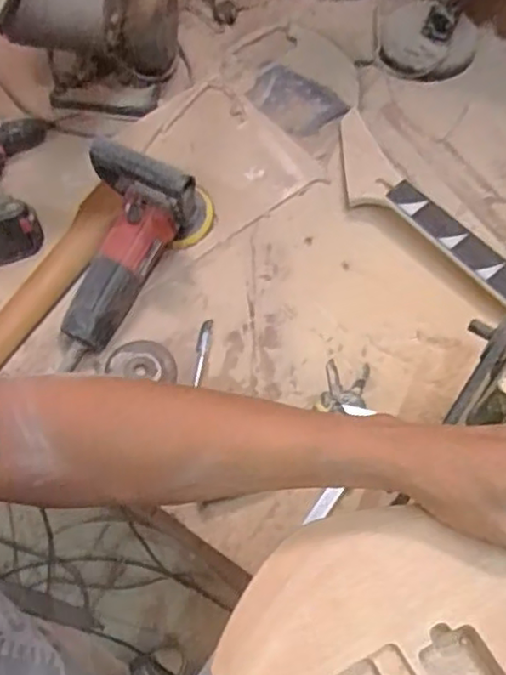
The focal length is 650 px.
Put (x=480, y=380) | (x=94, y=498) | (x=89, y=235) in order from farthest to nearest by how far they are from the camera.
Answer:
(x=89, y=235) > (x=480, y=380) > (x=94, y=498)

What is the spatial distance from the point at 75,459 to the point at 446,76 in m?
0.899

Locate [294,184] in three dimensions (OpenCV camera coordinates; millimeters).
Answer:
(54, -200, 951)

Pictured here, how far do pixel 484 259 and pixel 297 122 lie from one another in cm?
34.8

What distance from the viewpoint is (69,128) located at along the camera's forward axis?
99.6 cm

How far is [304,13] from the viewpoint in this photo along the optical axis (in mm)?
1121

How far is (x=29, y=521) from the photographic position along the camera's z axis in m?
1.371

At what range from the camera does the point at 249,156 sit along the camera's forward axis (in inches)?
37.84

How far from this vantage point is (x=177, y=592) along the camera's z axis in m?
1.299

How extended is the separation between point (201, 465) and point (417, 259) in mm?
571

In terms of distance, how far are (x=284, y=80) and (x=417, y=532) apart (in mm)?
799

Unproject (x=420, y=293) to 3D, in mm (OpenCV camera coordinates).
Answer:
(208, -45, 847)

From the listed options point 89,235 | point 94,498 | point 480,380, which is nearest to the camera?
point 94,498

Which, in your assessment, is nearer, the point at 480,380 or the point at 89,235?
the point at 480,380

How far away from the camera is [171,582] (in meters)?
1.314

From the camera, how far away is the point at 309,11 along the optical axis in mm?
1125

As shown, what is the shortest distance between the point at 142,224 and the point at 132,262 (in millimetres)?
45

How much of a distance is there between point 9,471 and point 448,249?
0.658 meters

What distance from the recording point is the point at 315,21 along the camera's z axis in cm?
111.4

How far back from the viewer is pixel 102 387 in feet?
1.219

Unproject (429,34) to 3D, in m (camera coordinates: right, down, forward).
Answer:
(0.249, -0.419, 1.038)
